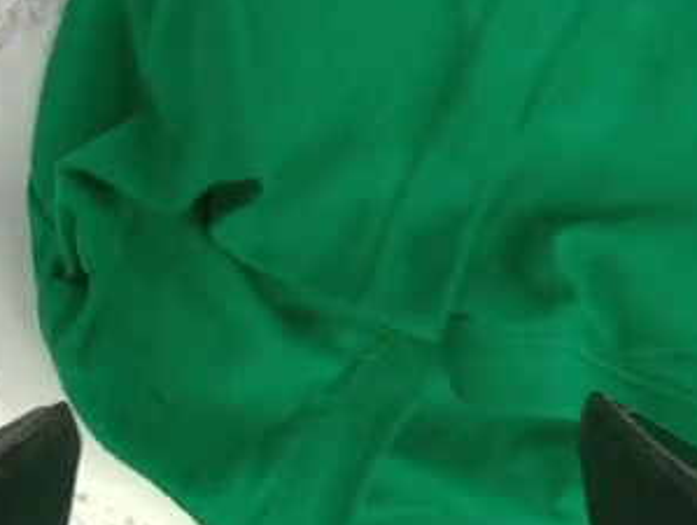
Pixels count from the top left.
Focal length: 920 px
Q: So how far away from us is the spot at x=588, y=234 in this picture?
A. 0.351 meters
B. 0.172 meters
C. 0.246 meters
D. 0.503 meters
A: C
Q: Is the spot at x=143, y=204 less than 0.11 meters from the camera?
A. No
B. Yes
A: A
Q: What's the difference between how far the spot at x=567, y=99 is and how far the spot at x=173, y=71 is from the camera?
A. 0.012 meters
B. 0.050 meters
C. 0.025 meters
D. 0.006 meters
A: B
Q: Give the 3D distance separating the spot at x=350, y=320 and the spot at x=486, y=465.
A. 0.017 meters
B. 0.039 meters
C. 0.025 meters
D. 0.060 meters
A: D
